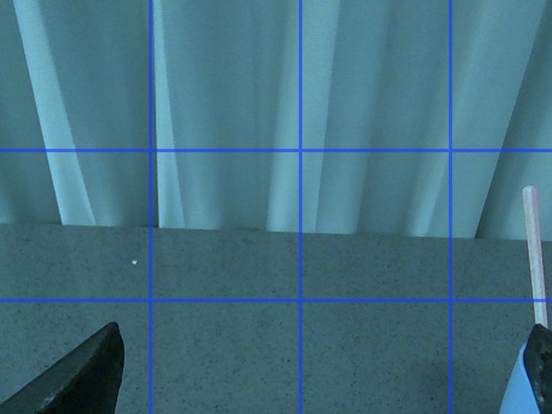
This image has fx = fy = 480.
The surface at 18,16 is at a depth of 19.7 in.
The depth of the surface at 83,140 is 22.7 in.
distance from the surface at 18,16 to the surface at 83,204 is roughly 9.0 in
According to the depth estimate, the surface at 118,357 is 3.7 in from the camera.
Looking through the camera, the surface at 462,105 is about 21.7 in away.
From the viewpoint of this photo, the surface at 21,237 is 24.5 in away.
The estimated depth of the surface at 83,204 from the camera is 24.7 in.
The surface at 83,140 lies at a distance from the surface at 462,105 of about 17.3 in.
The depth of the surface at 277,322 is 19.3 in.
